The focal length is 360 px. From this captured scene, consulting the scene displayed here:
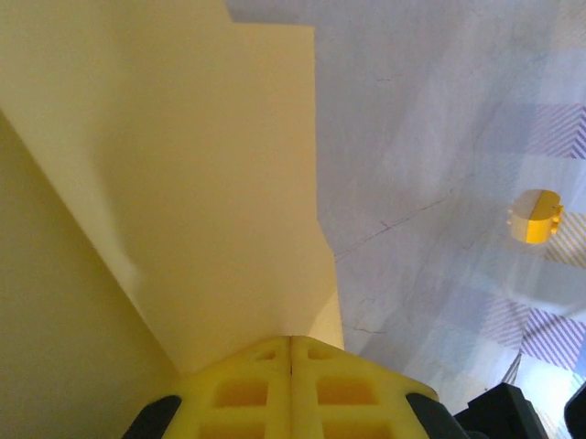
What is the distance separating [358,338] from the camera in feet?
0.460

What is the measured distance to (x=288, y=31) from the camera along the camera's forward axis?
0.263ft

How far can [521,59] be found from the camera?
0.227 metres

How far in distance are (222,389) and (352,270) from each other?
0.219ft

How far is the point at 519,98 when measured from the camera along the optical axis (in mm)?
243

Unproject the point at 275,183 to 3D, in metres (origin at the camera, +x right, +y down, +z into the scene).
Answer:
(-0.003, -0.008, 0.081)

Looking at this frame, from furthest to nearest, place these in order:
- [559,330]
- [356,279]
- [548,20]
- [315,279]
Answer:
[559,330], [548,20], [356,279], [315,279]

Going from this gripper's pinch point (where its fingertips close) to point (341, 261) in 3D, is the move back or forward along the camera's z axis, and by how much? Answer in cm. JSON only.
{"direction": "forward", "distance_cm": 2.5}

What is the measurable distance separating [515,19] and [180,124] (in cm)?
22.4

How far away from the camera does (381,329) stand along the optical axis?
0.155 m

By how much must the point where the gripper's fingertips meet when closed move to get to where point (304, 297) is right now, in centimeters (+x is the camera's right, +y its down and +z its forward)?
(0.4, -1.4, 0.5)

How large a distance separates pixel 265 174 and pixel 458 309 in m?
0.217

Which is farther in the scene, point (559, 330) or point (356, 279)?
point (559, 330)

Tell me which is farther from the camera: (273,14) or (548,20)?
(548,20)

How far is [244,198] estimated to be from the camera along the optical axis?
0.248 feet

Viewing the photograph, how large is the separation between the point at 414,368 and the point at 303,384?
160mm

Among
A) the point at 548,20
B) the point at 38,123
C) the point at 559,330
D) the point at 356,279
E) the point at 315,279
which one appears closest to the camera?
the point at 38,123

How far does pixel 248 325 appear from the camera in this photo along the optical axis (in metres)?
0.084

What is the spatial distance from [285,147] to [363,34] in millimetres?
46

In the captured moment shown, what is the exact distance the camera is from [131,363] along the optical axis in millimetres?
69

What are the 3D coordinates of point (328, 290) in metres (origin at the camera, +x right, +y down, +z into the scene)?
(0.012, 0.020, 0.105)

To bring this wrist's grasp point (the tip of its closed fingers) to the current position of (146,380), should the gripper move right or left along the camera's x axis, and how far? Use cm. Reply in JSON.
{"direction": "left", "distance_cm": 2.9}

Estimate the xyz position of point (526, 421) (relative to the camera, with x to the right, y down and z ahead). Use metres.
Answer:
(0.098, 0.083, 0.146)

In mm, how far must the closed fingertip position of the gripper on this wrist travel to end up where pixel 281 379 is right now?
24

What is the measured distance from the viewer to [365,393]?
2.77 inches

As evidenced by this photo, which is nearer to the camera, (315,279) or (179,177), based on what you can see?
(179,177)

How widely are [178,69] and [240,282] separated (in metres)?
0.044
